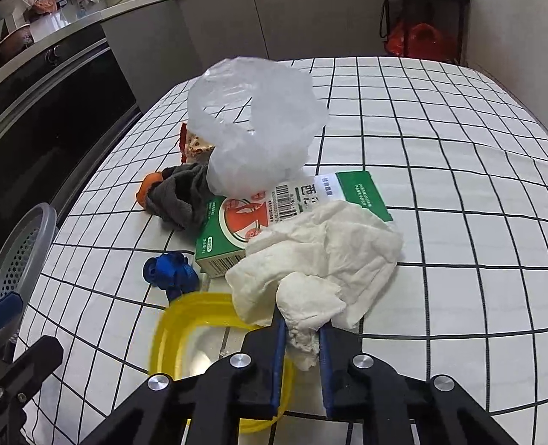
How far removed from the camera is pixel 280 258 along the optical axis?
0.118 m

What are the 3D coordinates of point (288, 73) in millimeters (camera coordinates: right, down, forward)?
(5, -69, 107)

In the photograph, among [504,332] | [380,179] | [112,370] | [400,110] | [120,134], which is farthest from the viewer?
[120,134]

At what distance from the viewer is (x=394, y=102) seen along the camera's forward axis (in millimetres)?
276

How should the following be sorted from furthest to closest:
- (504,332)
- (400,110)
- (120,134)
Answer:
(120,134)
(400,110)
(504,332)

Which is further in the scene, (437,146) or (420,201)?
(437,146)

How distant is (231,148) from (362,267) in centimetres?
9.8

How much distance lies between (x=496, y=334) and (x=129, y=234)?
30.5 cm

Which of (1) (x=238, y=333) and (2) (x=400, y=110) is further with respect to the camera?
(2) (x=400, y=110)

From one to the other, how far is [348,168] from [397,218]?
2.55 inches

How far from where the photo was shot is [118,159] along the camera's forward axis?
0.361 meters

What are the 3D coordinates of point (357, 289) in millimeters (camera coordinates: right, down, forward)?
(43, 34, 127)

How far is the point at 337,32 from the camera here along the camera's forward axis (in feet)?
2.860

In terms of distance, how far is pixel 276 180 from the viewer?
174 millimetres

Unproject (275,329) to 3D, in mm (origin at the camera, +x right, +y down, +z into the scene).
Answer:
(0, 41, 95)

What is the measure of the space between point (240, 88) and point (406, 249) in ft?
0.441

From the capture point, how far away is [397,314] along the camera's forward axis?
0.422 feet

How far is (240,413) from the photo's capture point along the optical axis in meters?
0.060

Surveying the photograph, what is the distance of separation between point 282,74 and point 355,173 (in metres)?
0.093

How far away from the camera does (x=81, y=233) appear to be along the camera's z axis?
0.264 m

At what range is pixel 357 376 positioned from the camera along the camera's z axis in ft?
0.219

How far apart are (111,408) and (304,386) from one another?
142 mm
